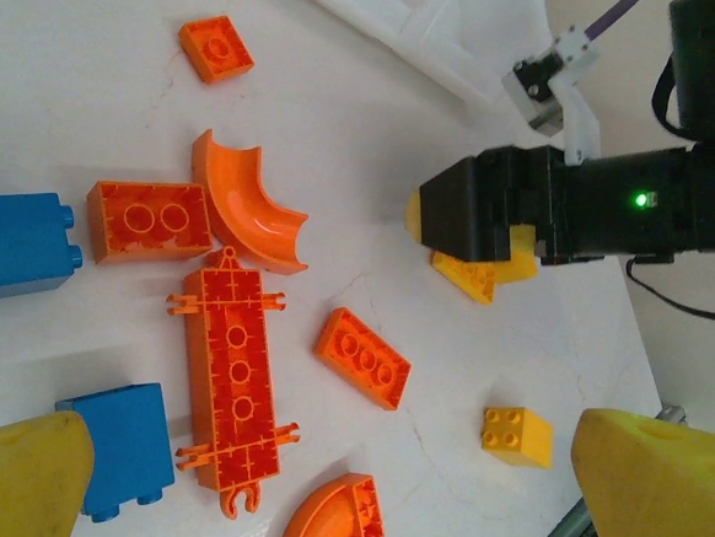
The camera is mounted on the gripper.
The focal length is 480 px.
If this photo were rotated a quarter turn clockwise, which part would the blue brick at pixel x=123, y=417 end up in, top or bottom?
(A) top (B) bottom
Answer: (A) top
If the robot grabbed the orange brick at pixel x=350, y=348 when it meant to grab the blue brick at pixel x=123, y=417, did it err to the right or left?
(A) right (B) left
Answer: (A) right
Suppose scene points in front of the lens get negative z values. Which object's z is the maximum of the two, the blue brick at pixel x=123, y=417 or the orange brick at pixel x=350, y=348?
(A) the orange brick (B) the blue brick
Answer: (B) the blue brick
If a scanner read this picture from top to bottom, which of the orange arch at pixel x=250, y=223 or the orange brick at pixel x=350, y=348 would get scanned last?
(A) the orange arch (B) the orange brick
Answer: (B) the orange brick
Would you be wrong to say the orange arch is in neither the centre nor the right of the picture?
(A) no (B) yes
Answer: (A) no
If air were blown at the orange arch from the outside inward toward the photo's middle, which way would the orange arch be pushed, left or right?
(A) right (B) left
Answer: (A) right
